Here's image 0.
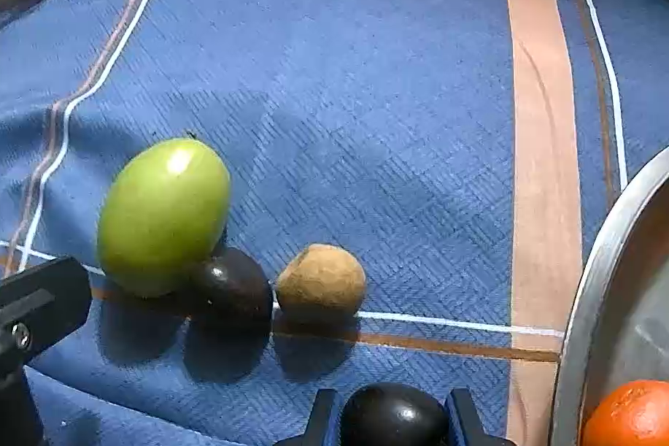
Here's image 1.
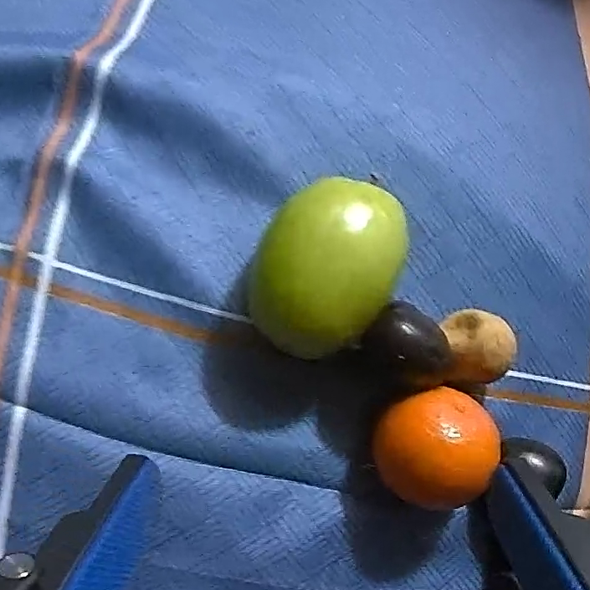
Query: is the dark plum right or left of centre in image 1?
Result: right
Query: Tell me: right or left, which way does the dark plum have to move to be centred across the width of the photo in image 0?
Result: right
